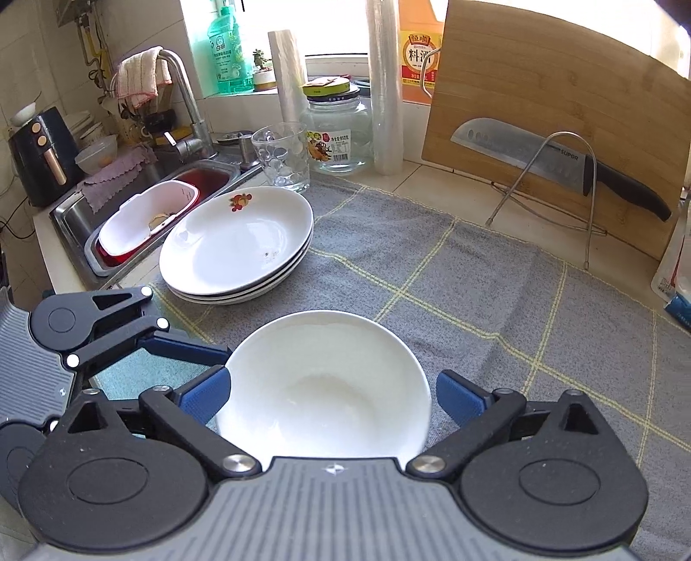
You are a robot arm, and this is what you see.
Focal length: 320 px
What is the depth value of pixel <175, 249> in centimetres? 35.7 centimetres.
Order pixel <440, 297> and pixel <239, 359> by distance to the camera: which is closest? Pixel <239, 359>.
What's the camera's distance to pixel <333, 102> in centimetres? 41.1 centimetres.
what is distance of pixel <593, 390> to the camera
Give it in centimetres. 21.4 centimetres.
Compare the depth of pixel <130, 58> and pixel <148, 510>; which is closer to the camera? Pixel <148, 510>.
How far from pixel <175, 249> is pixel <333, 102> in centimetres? 30.3 centimetres.
